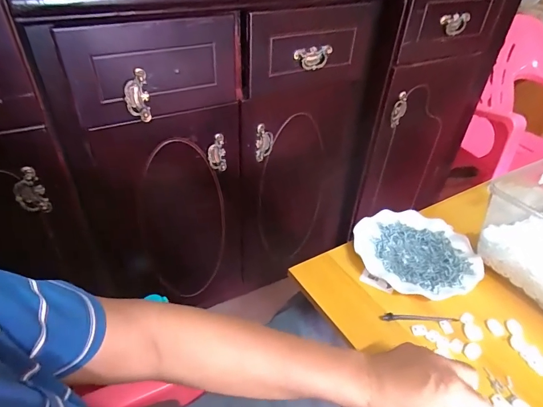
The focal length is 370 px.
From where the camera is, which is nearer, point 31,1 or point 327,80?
point 31,1

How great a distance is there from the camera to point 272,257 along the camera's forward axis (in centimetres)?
103.6

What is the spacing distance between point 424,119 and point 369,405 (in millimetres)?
816

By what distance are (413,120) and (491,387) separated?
705 millimetres

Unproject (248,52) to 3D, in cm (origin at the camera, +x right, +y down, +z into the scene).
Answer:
(-4.3, -28.5, 68.6)

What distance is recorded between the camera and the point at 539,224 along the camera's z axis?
0.617 metres

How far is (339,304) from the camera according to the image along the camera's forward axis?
53.4 centimetres

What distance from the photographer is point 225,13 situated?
60.2 centimetres

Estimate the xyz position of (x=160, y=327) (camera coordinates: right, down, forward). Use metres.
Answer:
(-0.111, 0.123, 0.360)

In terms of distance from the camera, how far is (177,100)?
65.2 cm

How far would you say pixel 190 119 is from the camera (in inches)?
27.23

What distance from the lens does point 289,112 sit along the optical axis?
79.9 cm

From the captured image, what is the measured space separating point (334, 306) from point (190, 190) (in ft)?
1.353

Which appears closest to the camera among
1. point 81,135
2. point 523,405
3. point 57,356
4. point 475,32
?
point 57,356

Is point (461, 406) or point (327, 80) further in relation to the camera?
point (327, 80)

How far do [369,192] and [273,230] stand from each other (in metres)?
0.300

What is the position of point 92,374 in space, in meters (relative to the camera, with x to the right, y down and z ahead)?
(-0.158, 0.151, 0.317)

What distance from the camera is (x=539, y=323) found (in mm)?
510

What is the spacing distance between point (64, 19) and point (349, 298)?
0.559 metres

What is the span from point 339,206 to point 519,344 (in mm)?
622

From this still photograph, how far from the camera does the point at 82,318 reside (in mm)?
297

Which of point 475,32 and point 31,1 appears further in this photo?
point 475,32

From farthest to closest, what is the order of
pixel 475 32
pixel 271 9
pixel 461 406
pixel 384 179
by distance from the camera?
1. pixel 384 179
2. pixel 475 32
3. pixel 271 9
4. pixel 461 406
